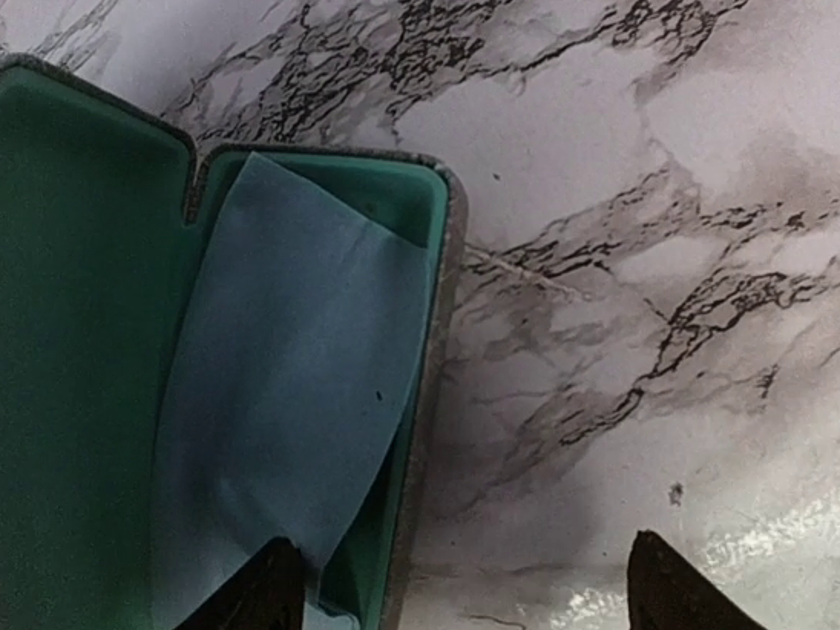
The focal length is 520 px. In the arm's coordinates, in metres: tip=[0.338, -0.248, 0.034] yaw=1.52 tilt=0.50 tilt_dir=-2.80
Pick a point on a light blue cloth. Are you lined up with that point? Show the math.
Light blue cloth: pixel (293, 370)
Going straight down, the gripper lands at: (483, 523)
Gap right in the image: about -0.038 m
Gap up in the image: about 0.038 m
Image right, in the arm's axes = (cos(yaw), sin(yaw)) = (cos(1.52), sin(1.52)) = (0.051, 0.999)
Image up, in the arm's axes = (-sin(yaw), cos(yaw)) = (-0.999, 0.051)
Move = gap right * image right + gap up * image up = -0.038 * (0.051, 0.999) + 0.038 * (-0.999, 0.051) = (-0.040, -0.036) m
New position = tip + move = (0.338, -0.248) + (-0.040, -0.036) = (0.298, -0.284) m
Length of the move = sqrt((-0.040)^2 + (-0.036)^2) = 0.054 m
Lined up (within 0.02 m)? 0.054 >= 0.02, so no
